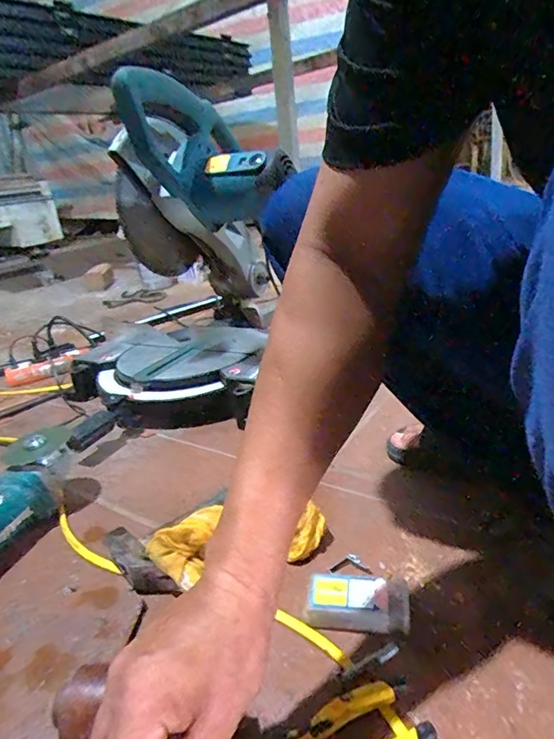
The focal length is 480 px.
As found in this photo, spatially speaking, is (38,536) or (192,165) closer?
(38,536)

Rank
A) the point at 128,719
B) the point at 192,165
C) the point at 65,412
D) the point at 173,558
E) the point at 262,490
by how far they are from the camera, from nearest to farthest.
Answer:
the point at 128,719
the point at 262,490
the point at 173,558
the point at 192,165
the point at 65,412

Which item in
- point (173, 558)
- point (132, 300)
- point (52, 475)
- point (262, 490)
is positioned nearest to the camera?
point (262, 490)

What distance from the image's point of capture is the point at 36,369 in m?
1.13

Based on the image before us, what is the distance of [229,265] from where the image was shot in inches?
41.67

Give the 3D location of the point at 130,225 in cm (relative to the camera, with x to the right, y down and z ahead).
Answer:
(-24.7, -24.4, 80.7)

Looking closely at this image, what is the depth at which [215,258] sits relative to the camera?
3.347ft

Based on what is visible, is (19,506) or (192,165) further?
(192,165)

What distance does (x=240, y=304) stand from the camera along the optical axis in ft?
3.53

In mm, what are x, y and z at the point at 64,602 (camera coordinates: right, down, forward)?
(-222, 243, 498)

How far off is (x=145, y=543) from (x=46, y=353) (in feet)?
2.88

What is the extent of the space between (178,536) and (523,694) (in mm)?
337

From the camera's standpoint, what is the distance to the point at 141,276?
2.08m

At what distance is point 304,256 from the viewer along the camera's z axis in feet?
1.10

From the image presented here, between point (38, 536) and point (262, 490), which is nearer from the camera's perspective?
point (262, 490)

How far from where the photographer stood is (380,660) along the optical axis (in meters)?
0.40

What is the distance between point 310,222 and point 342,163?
1.87 inches

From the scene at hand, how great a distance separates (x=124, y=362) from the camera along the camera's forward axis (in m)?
0.93

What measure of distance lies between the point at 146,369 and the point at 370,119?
0.70 meters

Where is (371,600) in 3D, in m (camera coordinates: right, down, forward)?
(0.085, 0.208, 0.431)

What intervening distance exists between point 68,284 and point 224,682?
85.18 inches

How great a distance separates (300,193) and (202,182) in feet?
0.58

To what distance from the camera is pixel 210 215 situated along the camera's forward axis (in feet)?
2.88
